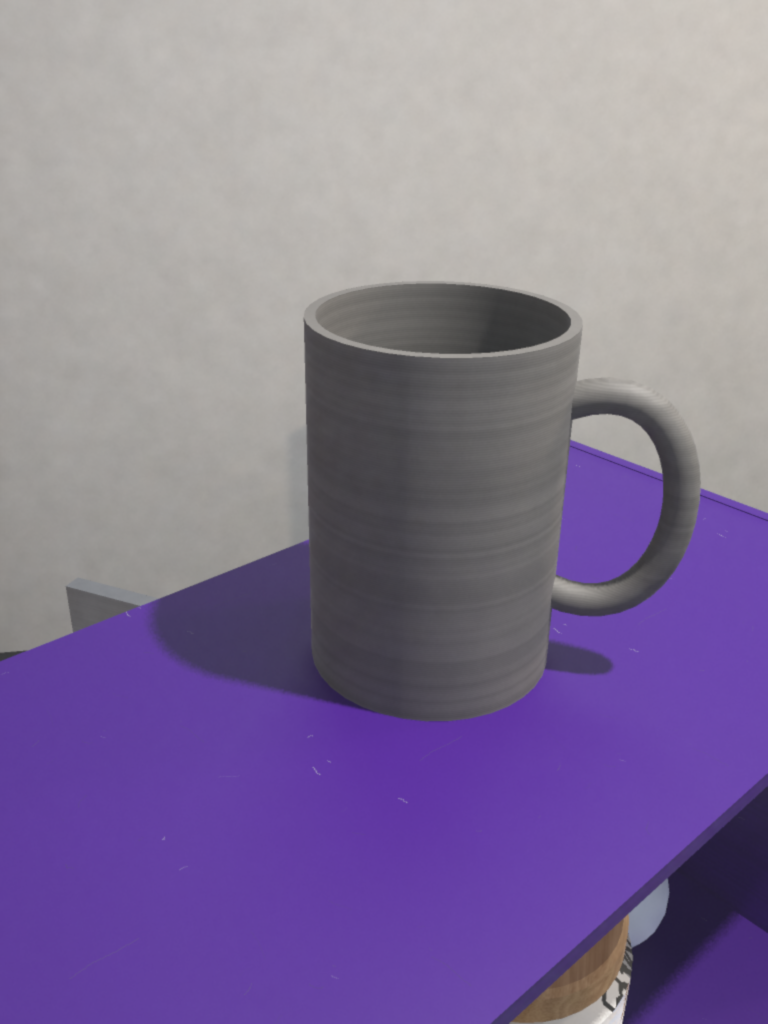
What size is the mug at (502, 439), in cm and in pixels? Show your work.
Actual span ≈ 12.3 cm
Edge pixels: (499, 286), (509, 705)
Span in the image = sqrt((509 - 499)^2 + (705 - 286)^2) = 419 px
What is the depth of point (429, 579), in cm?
25.6
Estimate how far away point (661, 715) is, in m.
0.281
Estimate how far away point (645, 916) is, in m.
0.419
